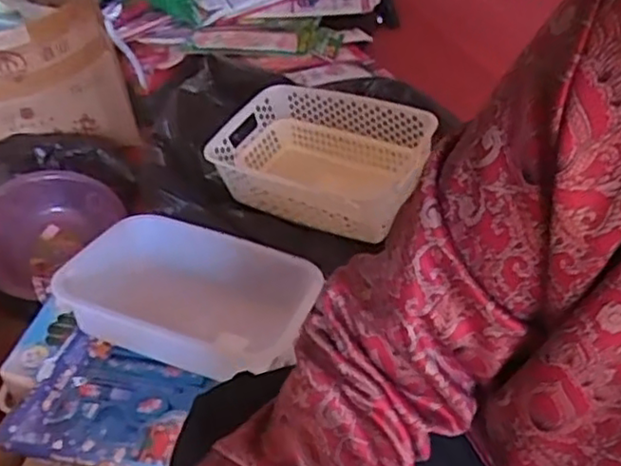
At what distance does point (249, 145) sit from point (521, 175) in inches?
31.77

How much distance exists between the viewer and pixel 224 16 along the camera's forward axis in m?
1.56

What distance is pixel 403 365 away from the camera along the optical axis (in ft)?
1.02

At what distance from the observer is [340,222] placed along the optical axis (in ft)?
2.86

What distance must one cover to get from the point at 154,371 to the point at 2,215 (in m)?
0.52

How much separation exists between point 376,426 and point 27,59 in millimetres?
1042

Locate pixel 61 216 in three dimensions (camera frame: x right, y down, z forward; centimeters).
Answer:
(-44.0, -2.9, 116.6)

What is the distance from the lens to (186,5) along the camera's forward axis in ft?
5.25

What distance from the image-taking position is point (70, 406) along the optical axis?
73.0cm

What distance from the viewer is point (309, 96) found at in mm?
1035

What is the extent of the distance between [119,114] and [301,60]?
0.40 metres

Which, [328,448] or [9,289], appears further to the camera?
[9,289]

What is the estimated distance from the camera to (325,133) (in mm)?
1051

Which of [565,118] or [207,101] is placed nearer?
[565,118]

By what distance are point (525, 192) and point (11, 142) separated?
1.18 meters

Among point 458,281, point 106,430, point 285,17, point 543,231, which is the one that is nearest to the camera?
point 543,231

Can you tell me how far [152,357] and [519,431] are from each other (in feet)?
1.91

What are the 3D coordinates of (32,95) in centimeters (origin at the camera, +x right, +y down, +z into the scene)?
(-49.6, -24.5, 118.1)

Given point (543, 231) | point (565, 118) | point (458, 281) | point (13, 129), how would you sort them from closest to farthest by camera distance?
point (565, 118) → point (543, 231) → point (458, 281) → point (13, 129)

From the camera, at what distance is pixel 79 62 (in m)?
1.22

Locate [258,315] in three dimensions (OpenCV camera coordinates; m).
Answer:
(-0.066, 0.104, 0.834)

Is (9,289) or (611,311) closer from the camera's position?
(611,311)

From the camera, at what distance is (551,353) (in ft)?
0.81
